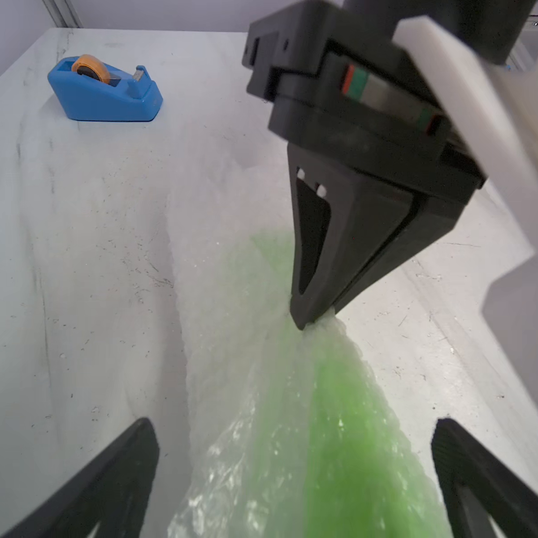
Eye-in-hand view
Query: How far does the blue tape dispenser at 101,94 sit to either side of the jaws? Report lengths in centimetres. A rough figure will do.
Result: left 24
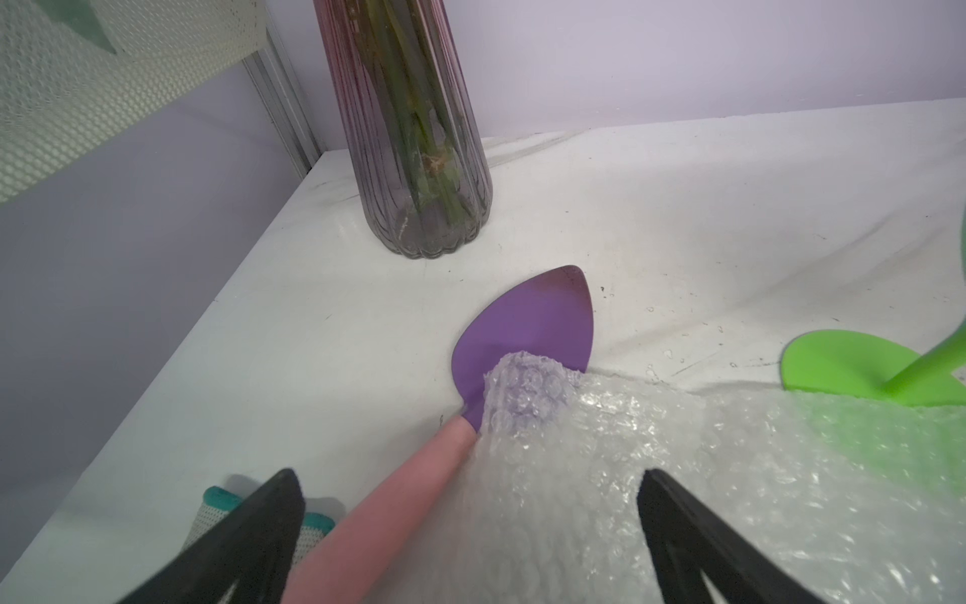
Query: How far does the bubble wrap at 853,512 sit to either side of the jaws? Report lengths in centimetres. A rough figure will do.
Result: right 15
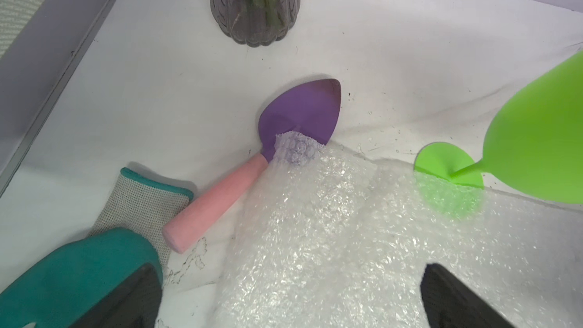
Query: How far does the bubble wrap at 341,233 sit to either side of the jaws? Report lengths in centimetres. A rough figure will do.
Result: right 4
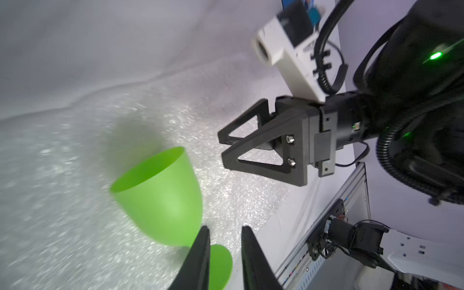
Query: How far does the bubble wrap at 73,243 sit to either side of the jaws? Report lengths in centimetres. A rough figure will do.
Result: left 17
